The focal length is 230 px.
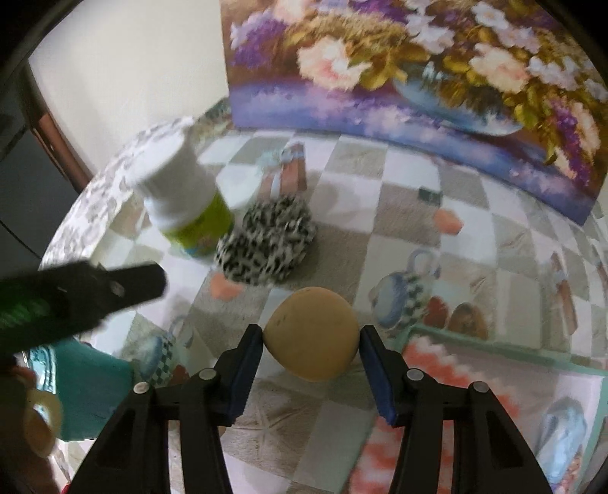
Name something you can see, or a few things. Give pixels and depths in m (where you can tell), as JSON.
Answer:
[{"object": "tape roll", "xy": [41, 421]}, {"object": "tan egg-shaped sponge", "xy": [313, 338], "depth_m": 0.111}, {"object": "tablecloth", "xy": [399, 243], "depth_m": 0.182}, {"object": "teal container", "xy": [91, 383]}, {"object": "bottle", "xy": [186, 201], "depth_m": 0.133}, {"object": "scrunchie", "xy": [266, 241], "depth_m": 0.146}]

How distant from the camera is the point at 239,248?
0.467ft

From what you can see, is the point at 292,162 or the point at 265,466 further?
the point at 292,162

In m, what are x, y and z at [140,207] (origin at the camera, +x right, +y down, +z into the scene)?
(-0.219, -0.078, 0.239)

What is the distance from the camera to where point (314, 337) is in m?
0.111

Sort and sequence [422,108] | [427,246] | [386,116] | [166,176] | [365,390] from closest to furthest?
[166,176], [365,390], [427,246], [422,108], [386,116]

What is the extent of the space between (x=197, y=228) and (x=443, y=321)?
7.53 inches

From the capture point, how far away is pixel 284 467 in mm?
113

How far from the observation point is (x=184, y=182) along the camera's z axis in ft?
0.412

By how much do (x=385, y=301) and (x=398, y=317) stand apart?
0.016 meters

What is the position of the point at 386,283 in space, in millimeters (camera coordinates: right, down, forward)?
(58, 12, 168)

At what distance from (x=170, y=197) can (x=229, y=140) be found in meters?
0.223

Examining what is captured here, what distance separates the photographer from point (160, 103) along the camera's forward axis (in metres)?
0.371

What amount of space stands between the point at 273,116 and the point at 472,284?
31.1 cm

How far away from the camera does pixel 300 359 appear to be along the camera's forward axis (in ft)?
0.360

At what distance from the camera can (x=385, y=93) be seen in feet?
0.667

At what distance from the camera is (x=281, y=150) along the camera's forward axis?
26.0cm

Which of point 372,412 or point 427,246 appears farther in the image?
point 427,246
